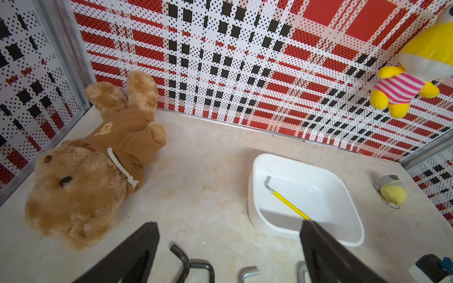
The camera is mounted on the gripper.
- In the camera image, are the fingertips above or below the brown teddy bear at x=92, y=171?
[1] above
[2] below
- [2] below
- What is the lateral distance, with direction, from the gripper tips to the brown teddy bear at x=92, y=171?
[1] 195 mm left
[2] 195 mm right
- [1] 195 mm left
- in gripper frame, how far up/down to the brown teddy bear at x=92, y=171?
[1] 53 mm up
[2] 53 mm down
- [2] 53 mm down
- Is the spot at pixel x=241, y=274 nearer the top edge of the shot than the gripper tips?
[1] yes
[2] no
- [2] no
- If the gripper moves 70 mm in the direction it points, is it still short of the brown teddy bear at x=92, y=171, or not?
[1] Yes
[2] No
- [1] Yes
